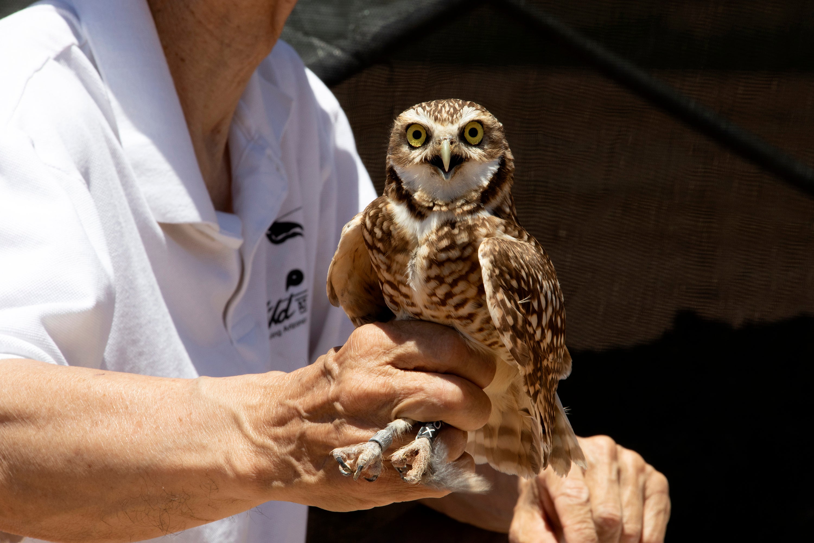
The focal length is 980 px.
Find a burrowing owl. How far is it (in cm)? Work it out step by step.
Location: (461, 288)
Endpoints: (418, 106), (503, 470)
Apparent size = √((503 - 418)² + (470 - 106)²) = 374 px
True size ≈ 20.0 cm
Depth = focal length · true size / apparent size = 980 · 20.0 / 374 = 52.4 cm
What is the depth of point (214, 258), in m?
0.647
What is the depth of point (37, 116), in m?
0.533
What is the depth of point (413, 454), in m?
0.477
